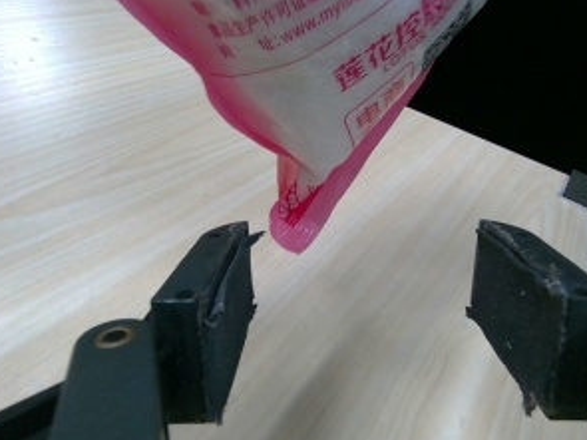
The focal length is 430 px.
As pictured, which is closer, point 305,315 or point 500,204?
point 305,315

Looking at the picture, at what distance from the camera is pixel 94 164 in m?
0.223

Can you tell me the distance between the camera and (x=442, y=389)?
14.6 cm

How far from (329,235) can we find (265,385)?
0.082 meters

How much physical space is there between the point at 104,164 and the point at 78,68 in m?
0.122

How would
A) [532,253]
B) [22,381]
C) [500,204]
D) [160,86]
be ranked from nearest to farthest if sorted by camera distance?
1. [532,253]
2. [22,381]
3. [500,204]
4. [160,86]

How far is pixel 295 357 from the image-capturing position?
0.492 feet

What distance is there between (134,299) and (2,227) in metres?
0.066

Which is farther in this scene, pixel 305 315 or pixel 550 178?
pixel 550 178

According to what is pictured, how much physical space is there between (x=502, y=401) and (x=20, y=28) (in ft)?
1.324

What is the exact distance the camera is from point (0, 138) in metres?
0.229

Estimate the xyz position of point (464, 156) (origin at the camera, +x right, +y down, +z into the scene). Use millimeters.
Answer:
(116, -43, 285)

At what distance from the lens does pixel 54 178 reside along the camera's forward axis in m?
0.209

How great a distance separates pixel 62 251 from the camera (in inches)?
6.87

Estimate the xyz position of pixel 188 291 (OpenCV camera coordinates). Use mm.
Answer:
(-17, 12, 73)

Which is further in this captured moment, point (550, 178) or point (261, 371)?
point (550, 178)

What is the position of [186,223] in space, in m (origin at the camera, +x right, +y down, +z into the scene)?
(-0.047, 0.002, 0.196)

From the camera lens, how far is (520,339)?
0.080 meters

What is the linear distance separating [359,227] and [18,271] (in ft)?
0.459

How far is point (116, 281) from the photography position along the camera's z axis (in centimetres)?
16.7

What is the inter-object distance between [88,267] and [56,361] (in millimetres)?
40

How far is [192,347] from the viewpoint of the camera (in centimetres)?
7.1

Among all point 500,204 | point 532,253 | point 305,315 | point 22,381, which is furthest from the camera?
point 500,204
